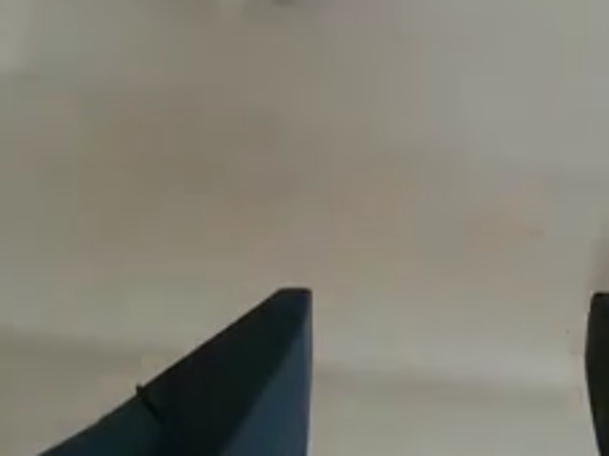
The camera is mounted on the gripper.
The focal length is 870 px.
In this image, the depth of pixel (308, 228) is roughly twenty-two centimetres.
Pixel (231, 401) is at a depth of eight centimetres.
Pixel (22, 201) appears at a camera distance of twenty-one centimetres.
Pixel (468, 148) is at a depth of twenty-two centimetres.
The distance between the camera and pixel (100, 329) comes out to twenty-two centimetres.
Looking through the camera, pixel (287, 172) is about twenty-two centimetres away.
